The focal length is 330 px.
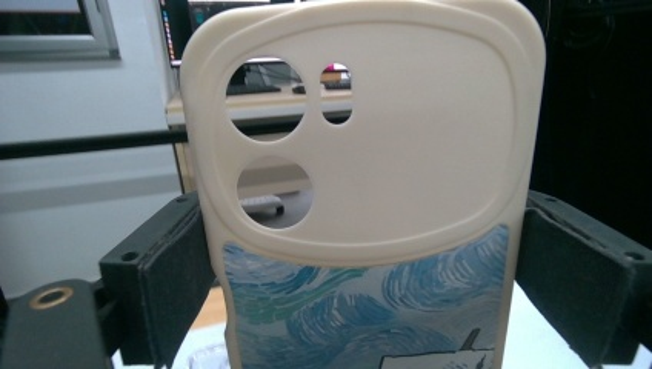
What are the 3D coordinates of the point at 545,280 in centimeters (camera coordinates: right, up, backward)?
(5.2, -2.3, -7.8)

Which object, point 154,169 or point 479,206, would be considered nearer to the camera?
point 479,206

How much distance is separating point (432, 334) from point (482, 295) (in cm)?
1.6

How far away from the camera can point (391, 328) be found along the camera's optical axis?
0.270 feet

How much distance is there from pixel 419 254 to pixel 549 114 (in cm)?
160.4

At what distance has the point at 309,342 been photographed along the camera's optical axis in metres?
0.08

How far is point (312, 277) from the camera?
80mm

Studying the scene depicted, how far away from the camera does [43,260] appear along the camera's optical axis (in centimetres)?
125.8

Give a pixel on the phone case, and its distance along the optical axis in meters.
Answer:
(362,192), 0.076 meters

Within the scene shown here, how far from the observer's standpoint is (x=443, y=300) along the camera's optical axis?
81mm

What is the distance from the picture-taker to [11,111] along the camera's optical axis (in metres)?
1.07

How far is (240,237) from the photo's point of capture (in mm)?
78

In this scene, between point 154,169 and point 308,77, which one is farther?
point 154,169

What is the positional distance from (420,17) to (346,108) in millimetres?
1288

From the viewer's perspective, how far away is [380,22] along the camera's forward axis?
0.07m

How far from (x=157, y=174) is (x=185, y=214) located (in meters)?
1.36

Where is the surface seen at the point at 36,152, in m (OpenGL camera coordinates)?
(-0.787, 0.085, -0.896)

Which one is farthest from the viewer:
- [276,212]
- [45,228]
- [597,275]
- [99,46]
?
[276,212]
